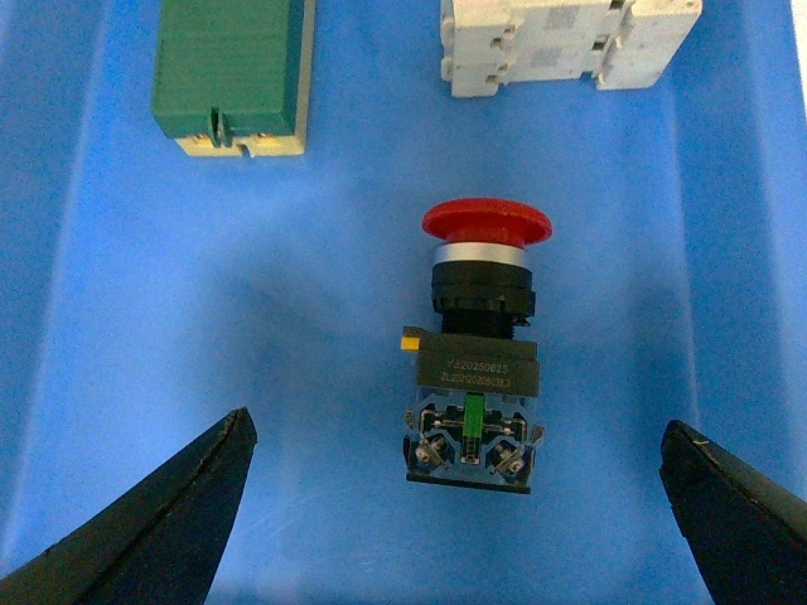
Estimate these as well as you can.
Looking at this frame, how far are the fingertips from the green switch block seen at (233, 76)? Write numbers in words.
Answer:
five inches
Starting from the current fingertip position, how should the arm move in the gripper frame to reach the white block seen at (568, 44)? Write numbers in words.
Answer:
right: two inches, up: two inches, forward: four inches
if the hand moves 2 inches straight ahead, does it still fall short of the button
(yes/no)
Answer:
no
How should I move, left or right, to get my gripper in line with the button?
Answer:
right
